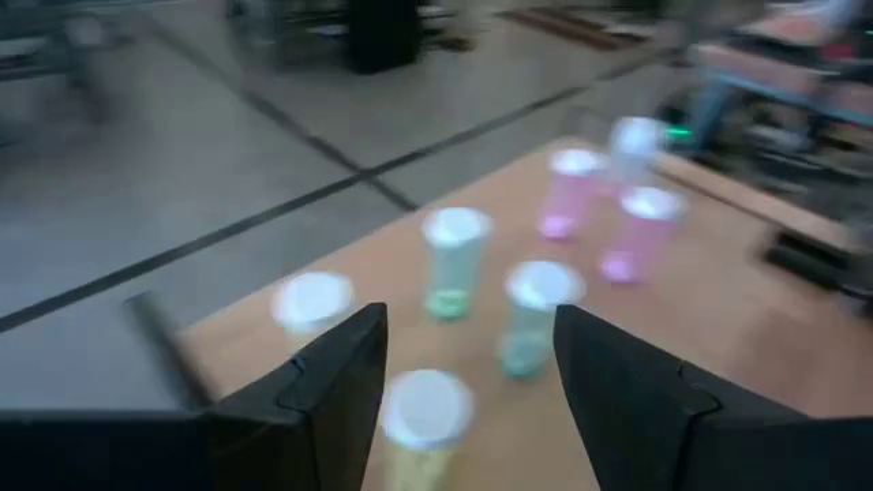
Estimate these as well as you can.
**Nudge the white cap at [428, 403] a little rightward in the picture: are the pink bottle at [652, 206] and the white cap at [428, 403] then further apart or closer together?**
closer together

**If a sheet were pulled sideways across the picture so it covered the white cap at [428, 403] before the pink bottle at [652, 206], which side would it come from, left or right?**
left

